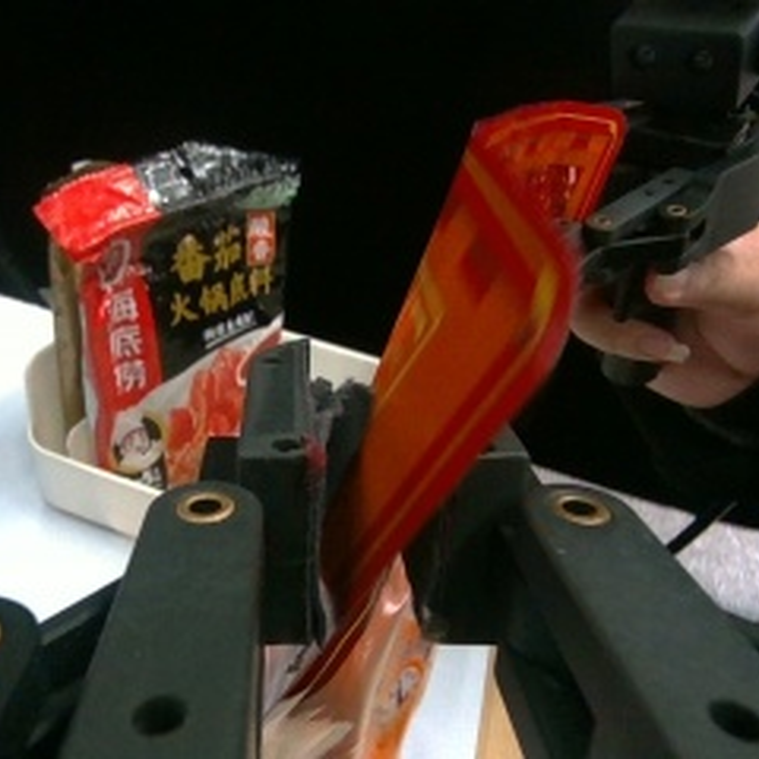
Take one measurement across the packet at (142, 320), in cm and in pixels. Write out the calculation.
Real span ≈ 13.2 cm
Edges: (59, 332), (281, 301)
Span in pixels = √((281 - 59)² + (332 - 301)²) = 224 px
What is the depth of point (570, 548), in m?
0.066
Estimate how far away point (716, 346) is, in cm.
27.5
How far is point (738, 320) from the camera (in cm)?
25.8
